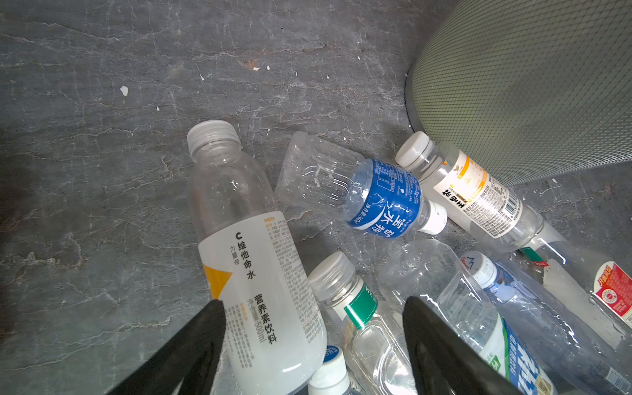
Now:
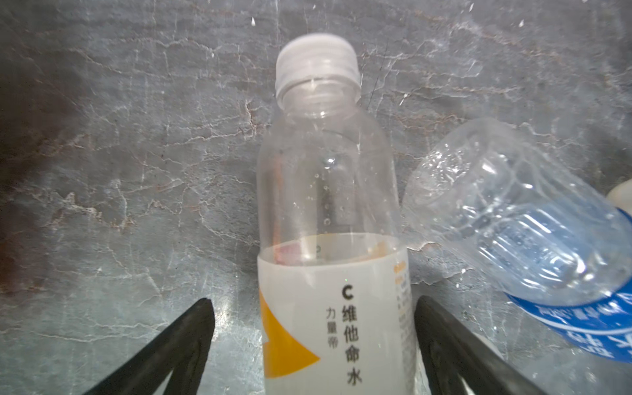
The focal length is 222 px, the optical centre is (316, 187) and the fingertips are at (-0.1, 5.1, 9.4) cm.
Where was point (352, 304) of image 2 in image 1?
[242, 240]
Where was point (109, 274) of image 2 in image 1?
[72, 302]
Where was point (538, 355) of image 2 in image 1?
[390, 260]
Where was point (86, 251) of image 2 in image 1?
[50, 292]
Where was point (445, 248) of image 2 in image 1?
[315, 212]
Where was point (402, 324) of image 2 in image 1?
[275, 246]
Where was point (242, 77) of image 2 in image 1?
[156, 143]
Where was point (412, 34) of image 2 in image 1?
[264, 95]
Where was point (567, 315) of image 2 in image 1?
[361, 217]
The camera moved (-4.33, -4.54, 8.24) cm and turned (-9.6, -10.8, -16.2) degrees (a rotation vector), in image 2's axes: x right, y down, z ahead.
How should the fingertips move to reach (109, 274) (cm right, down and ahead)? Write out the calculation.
Same point in image 1: (72, 302)
Lens distortion: small
Corrected for the turn = (72, 302) rotated by (9.6, 10.8, 16.2) degrees = (144, 193)
Shift in y = 193 - 274 = -81 px
Pixels from centre = 193 - 187 = 6 px
Depth = (focal length · move down - pixels from centre · move ahead) / shift = (222 · (-4.54) - 6 · 8.24) / (-81) = (-1007.88 - 49.44) / (-81) = -1057.32 / (-81) = 13.1 cm
Right of the camera ≈ -12.2 cm
Down from the camera ≈ 4.9 cm
Offset = (right, down, depth) - fingertips = (-12.2, 4.9, 13.1) - (-0.1, 5.1, 9.4) = (-12.1, -0.2, 3.7) cm
If I closed now, would that point be between the fingertips? no
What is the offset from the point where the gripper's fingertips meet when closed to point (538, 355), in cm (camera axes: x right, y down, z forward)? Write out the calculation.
Same point in image 1: (390, 260)
Lens distortion: small
Corrected for the turn = (390, 260) rotated by (9.6, 10.8, 16.2) degrees = (415, 249)
Shift in x = 415 - 538 = -123 px
Pixels from centre = 415 - 316 = 99 px
Depth = (focal length · move right - pixels from centre · move ahead) / shift = (222 · (-4.33) - 99 · 8.24) / (-123) = (-961.26 - 815.76) / (-123) = -1777.02 / (-123) = 14.4 cm
Right of the camera ≈ 14.4 cm
Down from the camera ≈ 10.2 cm
Offset = (right, down, depth) - fingertips = (14.4, 10.2, 14.4) - (-0.1, 5.1, 9.4) = (14.5, 5.1, 5.0) cm
If I closed now, would that point be between the fingertips? no
